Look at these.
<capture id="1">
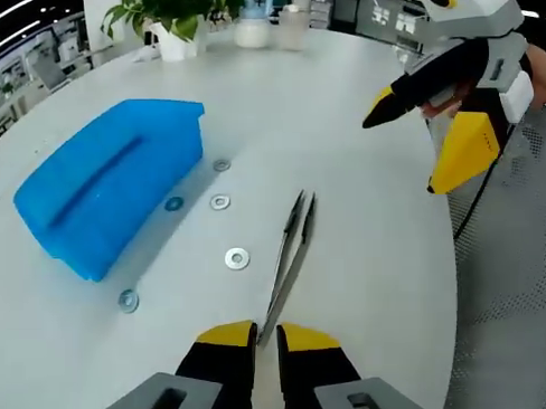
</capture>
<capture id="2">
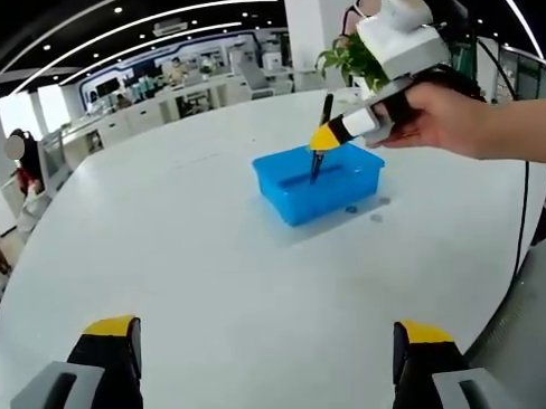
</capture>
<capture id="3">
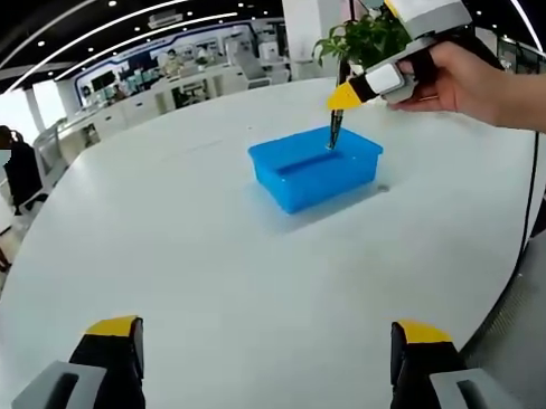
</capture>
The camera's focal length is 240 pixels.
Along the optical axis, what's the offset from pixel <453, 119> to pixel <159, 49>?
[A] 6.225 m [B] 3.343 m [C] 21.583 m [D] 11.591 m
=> B
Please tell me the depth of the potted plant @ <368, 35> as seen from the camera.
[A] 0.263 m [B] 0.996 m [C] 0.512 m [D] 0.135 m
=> C
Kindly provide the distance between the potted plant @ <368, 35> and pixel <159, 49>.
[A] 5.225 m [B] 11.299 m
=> A
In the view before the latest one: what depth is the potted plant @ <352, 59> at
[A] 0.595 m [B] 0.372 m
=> A
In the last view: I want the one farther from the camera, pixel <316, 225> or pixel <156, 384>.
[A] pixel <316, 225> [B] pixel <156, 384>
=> A
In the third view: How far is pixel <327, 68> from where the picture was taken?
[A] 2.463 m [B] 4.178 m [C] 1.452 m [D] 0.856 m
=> A
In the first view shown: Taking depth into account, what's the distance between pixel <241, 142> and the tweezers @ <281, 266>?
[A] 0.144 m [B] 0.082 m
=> A
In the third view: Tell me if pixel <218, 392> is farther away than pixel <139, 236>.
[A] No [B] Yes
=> A
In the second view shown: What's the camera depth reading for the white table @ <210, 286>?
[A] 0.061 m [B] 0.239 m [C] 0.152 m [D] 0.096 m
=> B
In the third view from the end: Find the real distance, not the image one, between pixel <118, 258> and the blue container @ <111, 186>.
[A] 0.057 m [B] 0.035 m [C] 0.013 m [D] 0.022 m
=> A
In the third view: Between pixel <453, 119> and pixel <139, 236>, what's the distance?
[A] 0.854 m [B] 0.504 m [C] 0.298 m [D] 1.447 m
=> A
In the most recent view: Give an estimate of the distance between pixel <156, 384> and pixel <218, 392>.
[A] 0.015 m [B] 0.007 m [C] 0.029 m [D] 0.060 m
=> D
